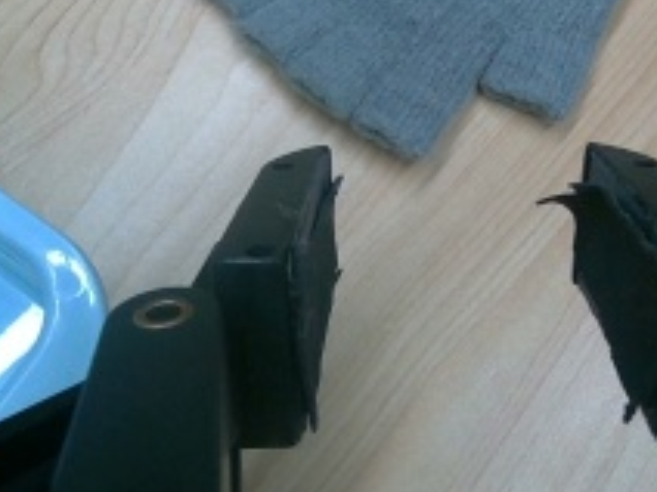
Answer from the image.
1. Is the spot at pixel (379, 403) in excess of 9 inches from the lens? Return JSON.
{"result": false}
2. Please report the distance between the lens and the spot at pixel (29, 320). [inches] Return JSON.
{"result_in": 7.2}
3. depth from camera for the spot at pixel (435, 351)
[inches] Return JSON.
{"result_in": 7.1}
4. is the spot at pixel (128, 153) further away than 10 inches from cam
Return JSON.
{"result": false}
5. What's the camera depth reading for the spot at pixel (543, 295)? [inches] Return JSON.
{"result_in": 7.3}
6. Length of the straight line joining the spot at pixel (357, 422) and the spot at pixel (475, 410)? [inches] Return JSON.
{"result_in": 1.2}
7. Quick one: depth of the spot at pixel (475, 410)? [inches] Return JSON.
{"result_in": 6.9}
8. Depth of the spot at pixel (357, 422) from the viewer? [inches] Return JSON.
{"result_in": 6.9}
